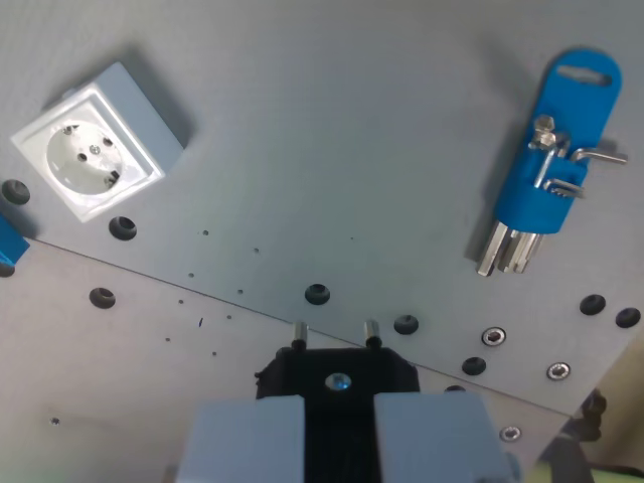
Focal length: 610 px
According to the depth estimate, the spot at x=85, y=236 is 16 inches from the camera.
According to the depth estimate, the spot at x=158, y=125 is 14 inches from the camera.
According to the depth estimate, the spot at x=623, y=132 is 15 inches from the camera.
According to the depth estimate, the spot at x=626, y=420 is 61 inches from the camera.
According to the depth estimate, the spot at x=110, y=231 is 16 inches from the camera.
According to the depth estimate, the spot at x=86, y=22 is 14 inches from the camera.
